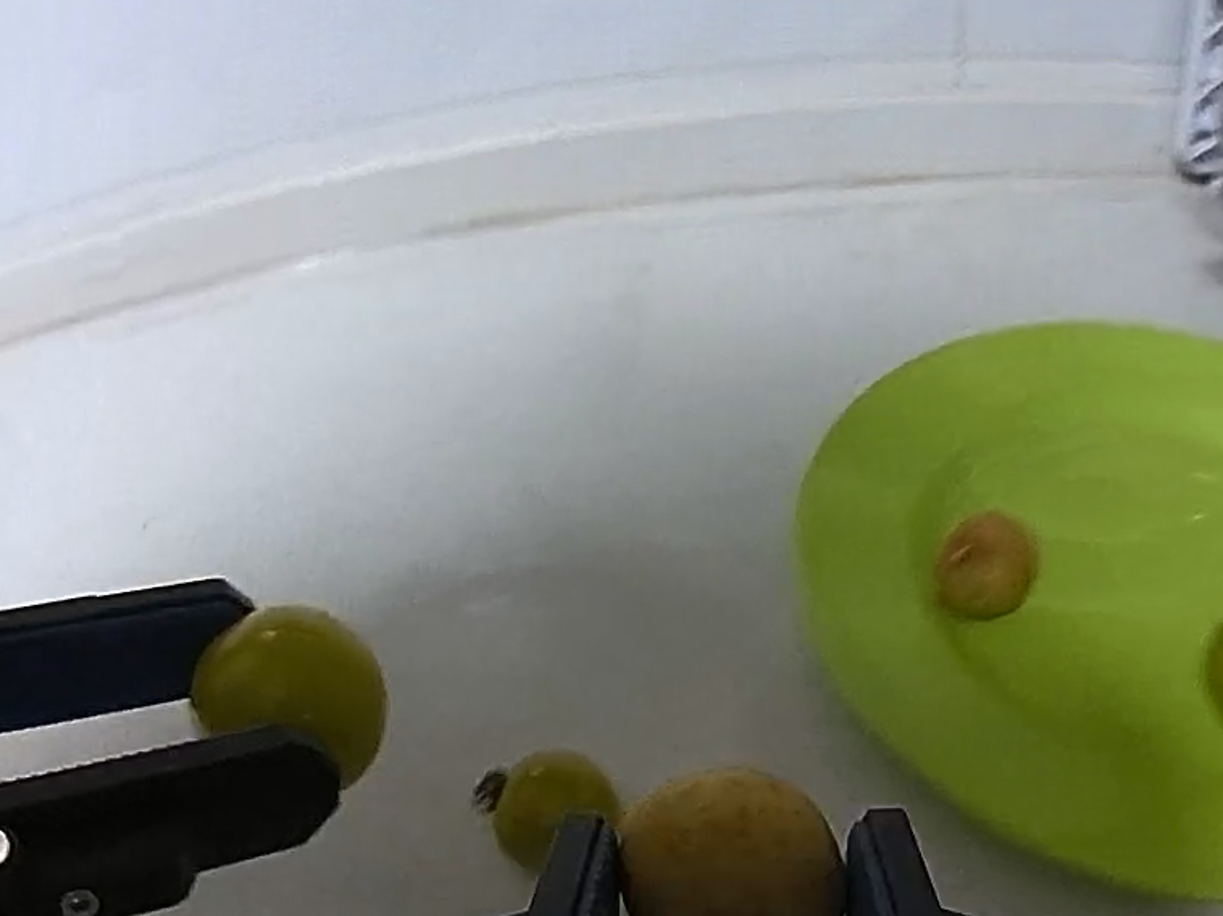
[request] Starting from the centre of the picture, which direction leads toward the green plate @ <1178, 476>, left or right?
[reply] right
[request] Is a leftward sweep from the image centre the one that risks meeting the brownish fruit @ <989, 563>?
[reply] no
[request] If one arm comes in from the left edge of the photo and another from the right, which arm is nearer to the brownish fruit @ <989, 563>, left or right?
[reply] right
